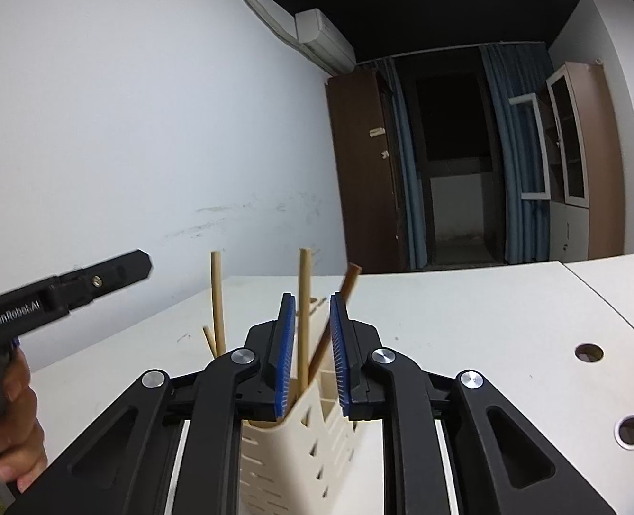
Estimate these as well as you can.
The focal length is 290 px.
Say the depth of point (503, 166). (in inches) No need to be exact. Estimated at 93 inches.
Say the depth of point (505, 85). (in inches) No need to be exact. Estimated at 80 inches.
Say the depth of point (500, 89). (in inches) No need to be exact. Estimated at 82 inches.
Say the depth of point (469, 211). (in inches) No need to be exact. Estimated at 120 inches.
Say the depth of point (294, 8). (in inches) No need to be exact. Estimated at 63 inches.
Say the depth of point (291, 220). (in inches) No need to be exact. Estimated at 64 inches.
